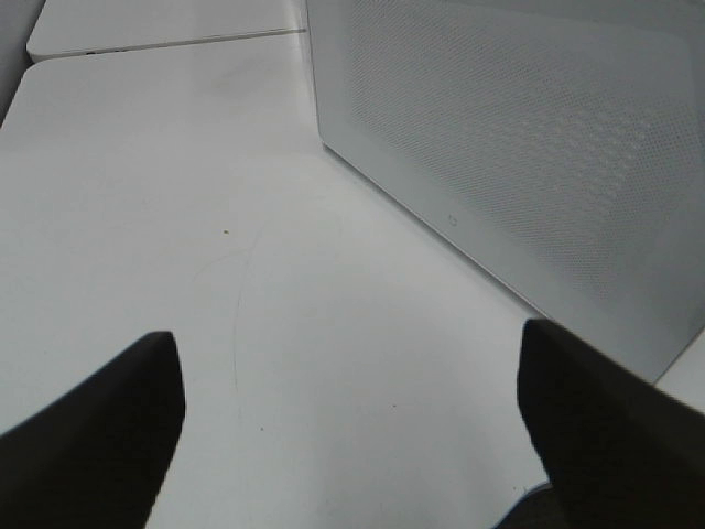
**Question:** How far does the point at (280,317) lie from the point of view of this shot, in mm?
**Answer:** 428 millimetres

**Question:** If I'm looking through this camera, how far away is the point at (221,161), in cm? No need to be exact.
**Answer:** 55 centimetres

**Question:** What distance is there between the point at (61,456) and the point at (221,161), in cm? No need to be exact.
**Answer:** 50 centimetres

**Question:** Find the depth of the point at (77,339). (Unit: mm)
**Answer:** 425 millimetres

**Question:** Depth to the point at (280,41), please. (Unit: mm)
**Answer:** 703 millimetres

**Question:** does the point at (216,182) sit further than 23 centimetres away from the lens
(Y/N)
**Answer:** Y

